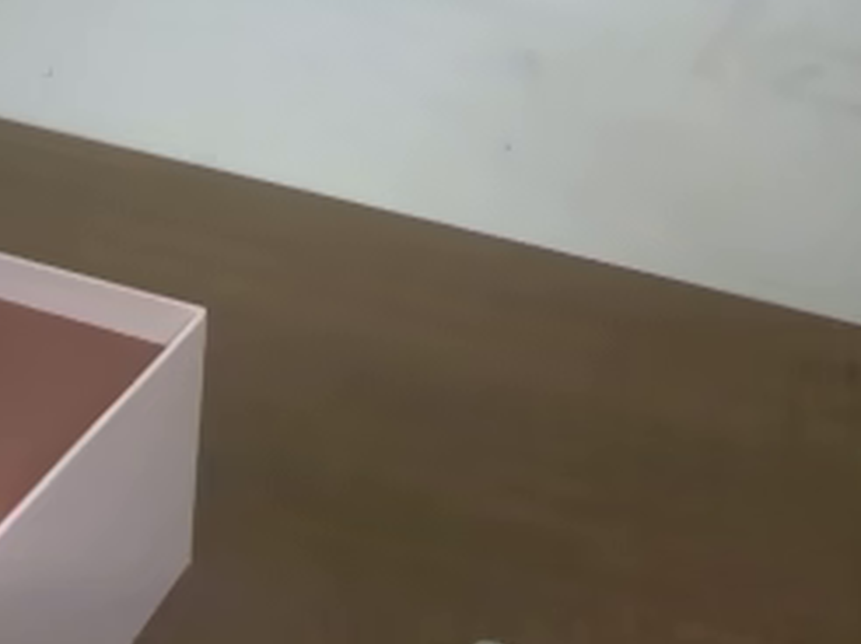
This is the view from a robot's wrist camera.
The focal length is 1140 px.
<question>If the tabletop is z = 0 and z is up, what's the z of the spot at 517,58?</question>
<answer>4.0 inches.</answer>
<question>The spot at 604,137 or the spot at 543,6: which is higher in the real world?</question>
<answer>The spot at 543,6.</answer>
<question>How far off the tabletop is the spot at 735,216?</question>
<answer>1.8 inches.</answer>
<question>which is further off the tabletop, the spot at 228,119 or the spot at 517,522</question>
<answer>The spot at 228,119.</answer>
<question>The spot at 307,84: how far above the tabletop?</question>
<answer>2.4 inches.</answer>
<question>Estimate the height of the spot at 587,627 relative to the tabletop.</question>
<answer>0.0 inches.</answer>
